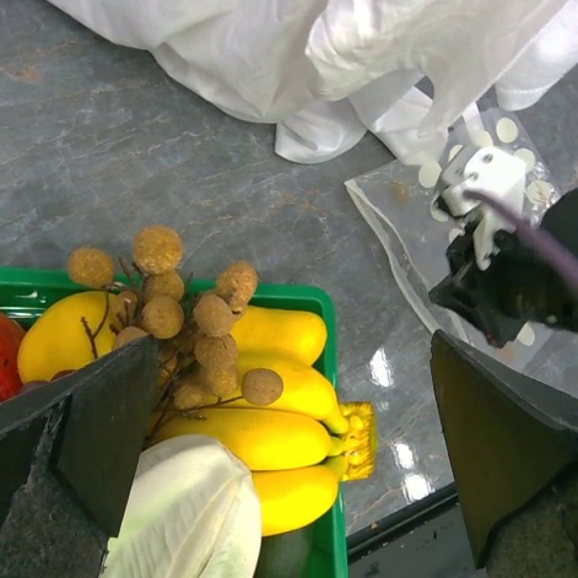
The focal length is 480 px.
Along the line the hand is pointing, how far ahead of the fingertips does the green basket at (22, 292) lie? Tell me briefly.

About 10.9 centimeters along the axis.

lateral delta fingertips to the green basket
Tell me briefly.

Close to 17.3 centimeters left.

